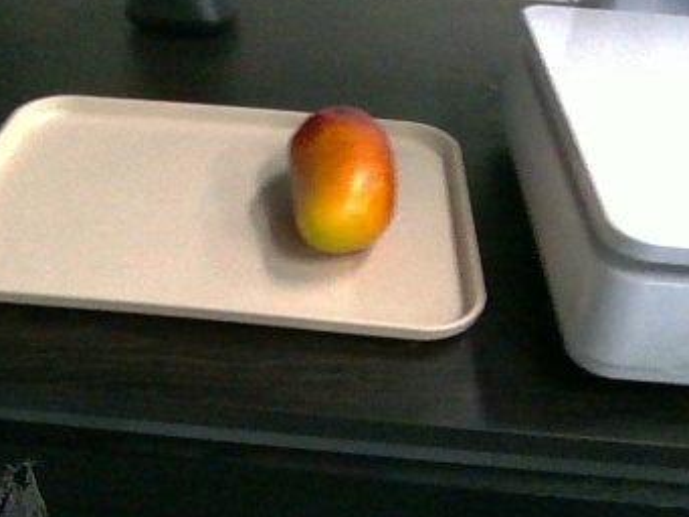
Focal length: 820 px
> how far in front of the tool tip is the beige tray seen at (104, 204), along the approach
About 0.380 meters.
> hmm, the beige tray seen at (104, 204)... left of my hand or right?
Left.
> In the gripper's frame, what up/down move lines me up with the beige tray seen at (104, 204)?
0.134 meters down.
